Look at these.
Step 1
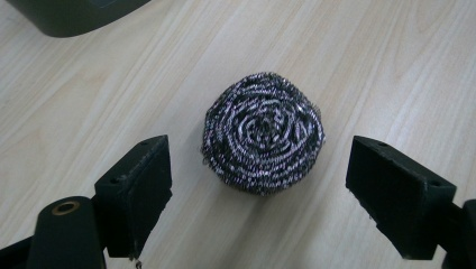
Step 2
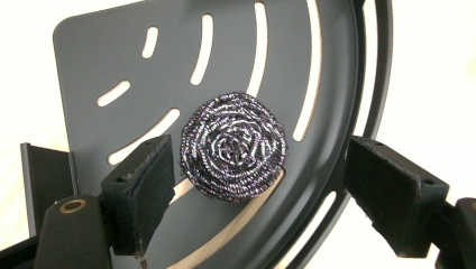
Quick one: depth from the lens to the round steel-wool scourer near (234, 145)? 12.3 centimeters
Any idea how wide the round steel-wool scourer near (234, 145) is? 5.7 centimeters
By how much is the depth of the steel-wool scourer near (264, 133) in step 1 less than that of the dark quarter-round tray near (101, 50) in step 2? 6.7 centimeters
